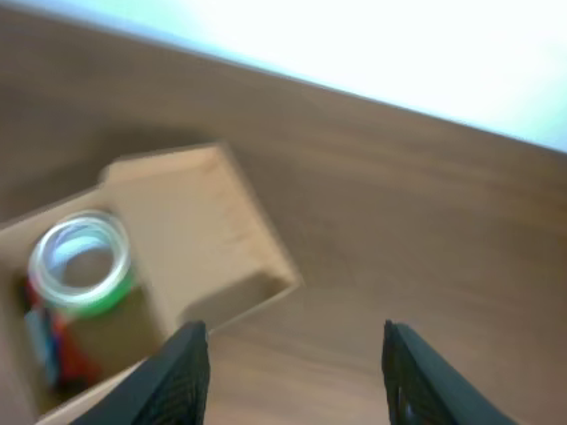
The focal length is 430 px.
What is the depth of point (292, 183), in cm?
61.9
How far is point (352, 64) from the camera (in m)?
0.635
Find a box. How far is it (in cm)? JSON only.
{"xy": [214, 271], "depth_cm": 48.6}
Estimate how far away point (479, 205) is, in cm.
64.8
